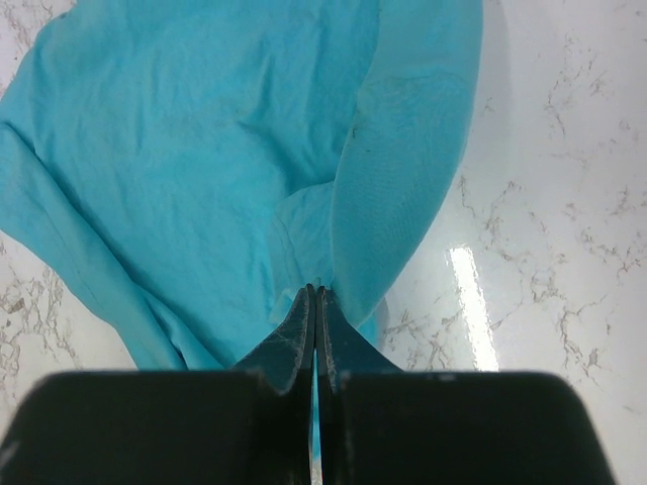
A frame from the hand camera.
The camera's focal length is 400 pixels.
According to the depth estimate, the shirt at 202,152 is 12.6 in from the camera.
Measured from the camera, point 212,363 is 12.6 in away.
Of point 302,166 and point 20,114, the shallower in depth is point 302,166.
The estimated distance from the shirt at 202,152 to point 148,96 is 2.8 in.
